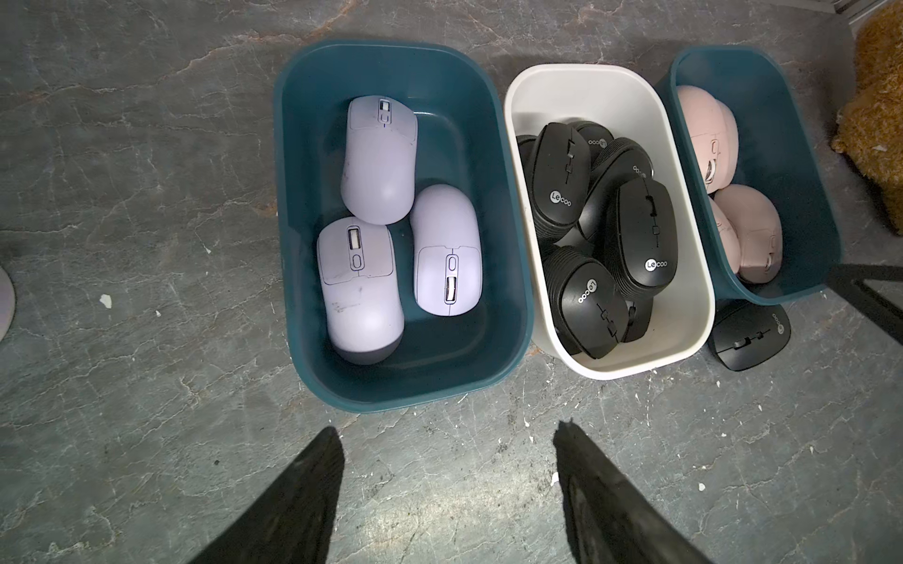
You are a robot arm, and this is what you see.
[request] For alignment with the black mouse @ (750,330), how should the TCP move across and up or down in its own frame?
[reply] Right 30.7 cm / down 11.0 cm.
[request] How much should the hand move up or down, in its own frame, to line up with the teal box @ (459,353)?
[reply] Down 9.5 cm.
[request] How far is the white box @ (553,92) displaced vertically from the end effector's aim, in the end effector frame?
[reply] Up 9.3 cm.
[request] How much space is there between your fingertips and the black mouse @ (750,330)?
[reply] Approximately 38.3 cm.
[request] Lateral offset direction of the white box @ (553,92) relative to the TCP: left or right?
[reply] Right.
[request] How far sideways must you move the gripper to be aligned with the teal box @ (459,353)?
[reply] Right 0.7 cm.
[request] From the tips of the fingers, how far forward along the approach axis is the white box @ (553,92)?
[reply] Approximately 27.1 cm.
